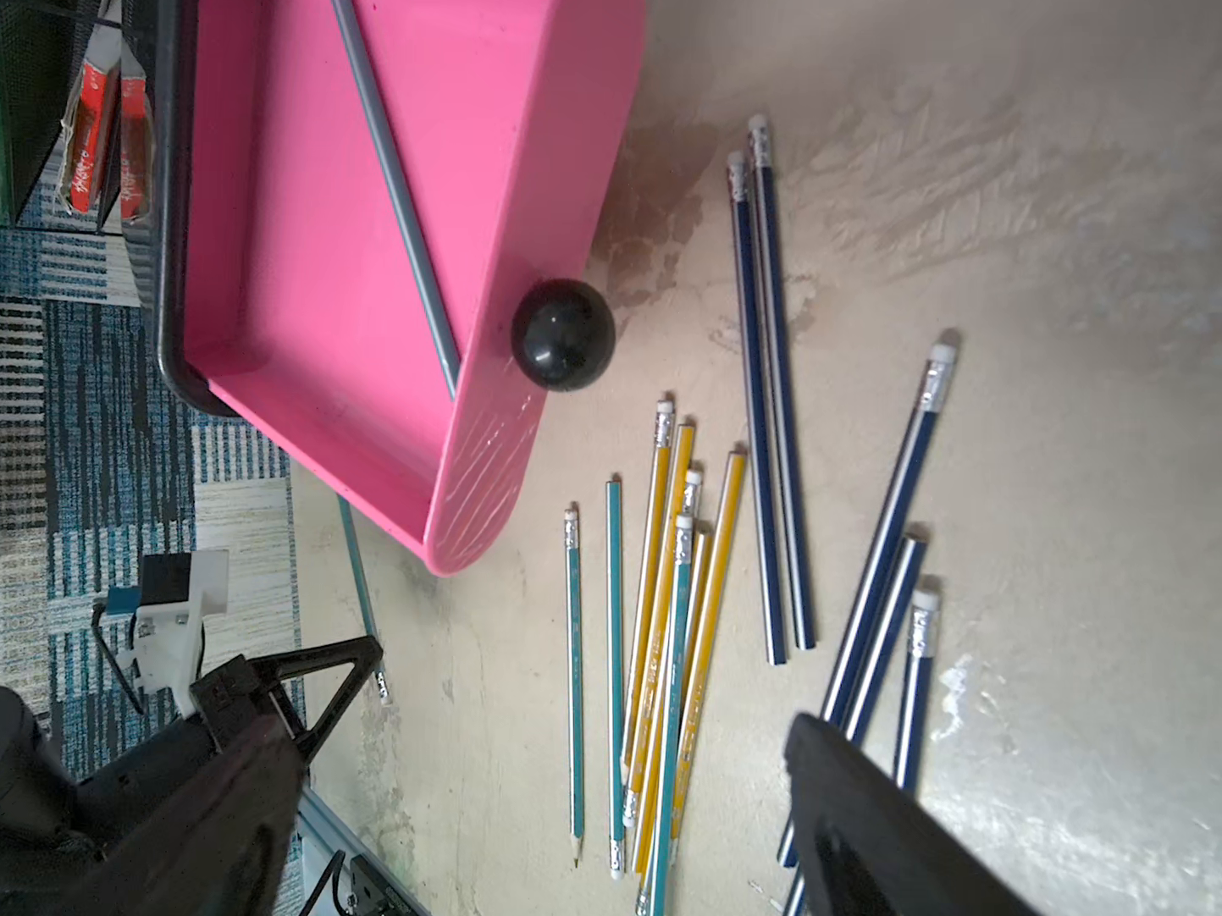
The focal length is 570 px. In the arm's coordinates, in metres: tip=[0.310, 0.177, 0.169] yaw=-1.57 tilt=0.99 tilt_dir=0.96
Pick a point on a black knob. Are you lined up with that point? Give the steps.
Black knob: pixel (561, 346)
Going straight down, the gripper lands at: (898, 609)
Gap right in the picture ≈ -0.046 m
Gap up in the picture ≈ 0.075 m
Picture right, in the arm's axes = (cos(yaw), sin(yaw)) = (cos(-1.57), sin(-1.57)) = (0.001, -1.000)
Picture up, in the arm's axes = (-sin(yaw), cos(yaw)) = (1.000, 0.001)
Move = gap right × picture right + gap up × picture up = -0.046 × (0.001, -1.000) + 0.075 × (1.000, 0.001) = (0.075, 0.046) m
New position = tip + move = (0.310, 0.177) + (0.075, 0.046) = (0.385, 0.223) m
Distance to move = √(0.075² + 0.046²) = 0.088 m
Lined up (within 0.02 m)? 0.088 ≥ 0.02, so no
